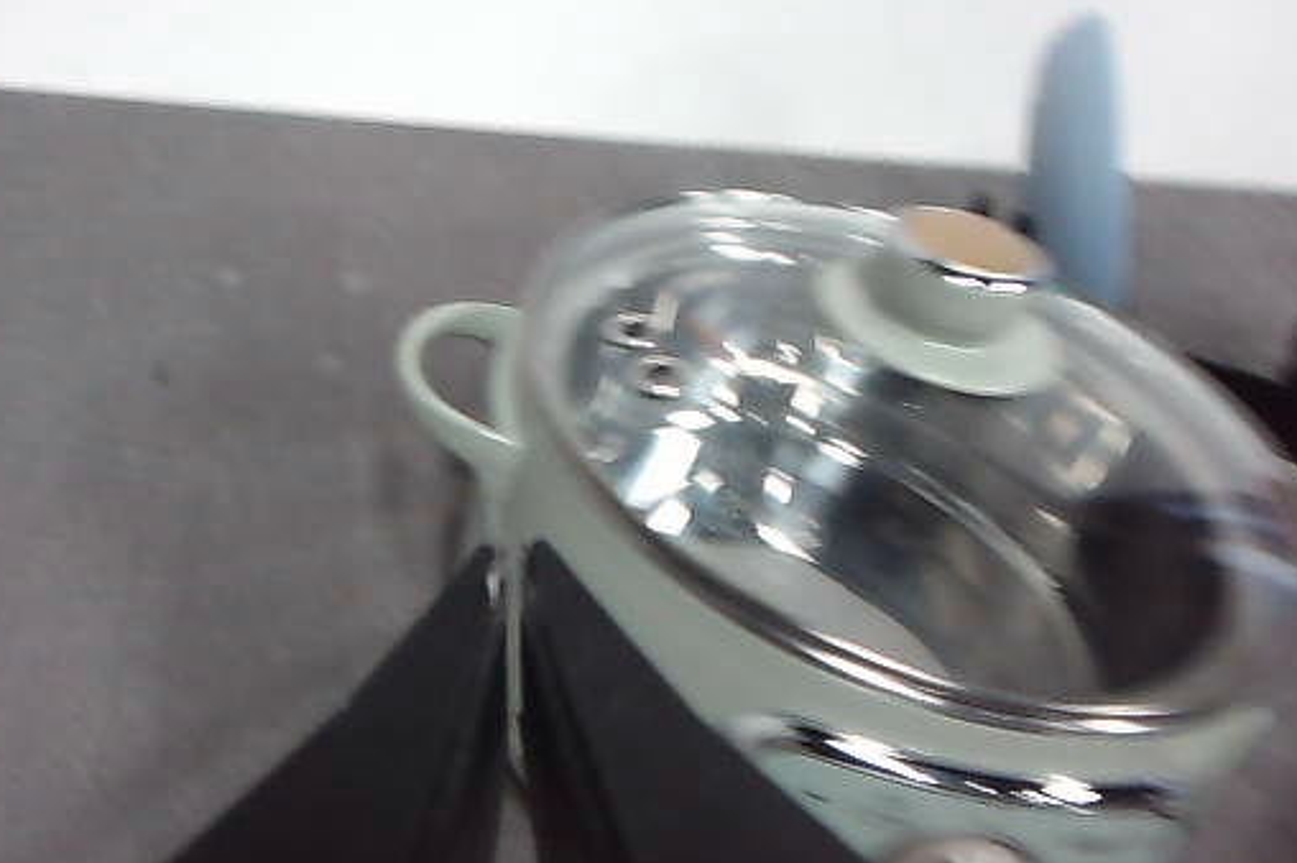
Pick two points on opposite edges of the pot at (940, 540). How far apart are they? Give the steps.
True size ~ 24.3 cm
Edge pixels: (565, 237), (1223, 772)
Apparent size = sqrt((1223 - 565)**2 + (772 - 237)**2) = 848 px
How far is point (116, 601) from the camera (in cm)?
42.0
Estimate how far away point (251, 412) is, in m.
0.52
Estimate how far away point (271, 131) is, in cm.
75.4
